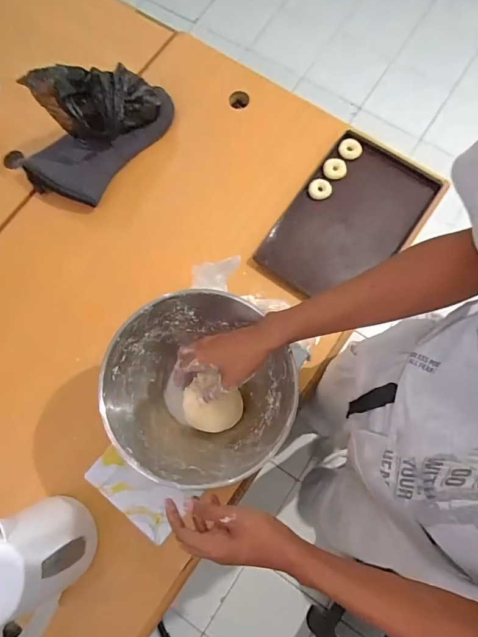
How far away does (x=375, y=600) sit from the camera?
14.15 inches

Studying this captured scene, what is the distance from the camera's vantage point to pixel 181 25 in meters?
1.899

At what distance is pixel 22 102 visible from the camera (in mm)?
891

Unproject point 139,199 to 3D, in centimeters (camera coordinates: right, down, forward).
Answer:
(-22.0, -26.1, 86.6)

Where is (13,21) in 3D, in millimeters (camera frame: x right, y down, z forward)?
(-524, -685, 925)

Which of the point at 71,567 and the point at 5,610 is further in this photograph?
the point at 71,567

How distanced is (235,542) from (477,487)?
0.787 feet

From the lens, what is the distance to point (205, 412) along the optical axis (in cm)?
55.0

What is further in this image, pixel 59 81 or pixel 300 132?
pixel 300 132

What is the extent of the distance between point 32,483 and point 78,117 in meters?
0.745

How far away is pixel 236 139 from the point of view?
3.020 feet

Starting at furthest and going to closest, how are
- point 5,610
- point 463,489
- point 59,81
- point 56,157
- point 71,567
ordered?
point 56,157 > point 59,81 > point 71,567 > point 5,610 > point 463,489

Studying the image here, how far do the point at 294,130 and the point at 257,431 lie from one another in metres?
0.710

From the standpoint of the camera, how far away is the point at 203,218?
92.7 cm

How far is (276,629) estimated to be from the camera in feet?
4.150

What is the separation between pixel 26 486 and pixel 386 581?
738 millimetres

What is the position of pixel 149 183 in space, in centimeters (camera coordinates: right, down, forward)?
(-19.8, -29.6, 87.1)

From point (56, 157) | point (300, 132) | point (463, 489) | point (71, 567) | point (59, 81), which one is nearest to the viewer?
point (463, 489)

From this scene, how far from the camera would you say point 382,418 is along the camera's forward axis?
19.30 inches

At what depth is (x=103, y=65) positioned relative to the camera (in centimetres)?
100.0

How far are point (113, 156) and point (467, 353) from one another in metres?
0.747

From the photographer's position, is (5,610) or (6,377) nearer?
(5,610)

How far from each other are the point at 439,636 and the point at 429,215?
740 mm
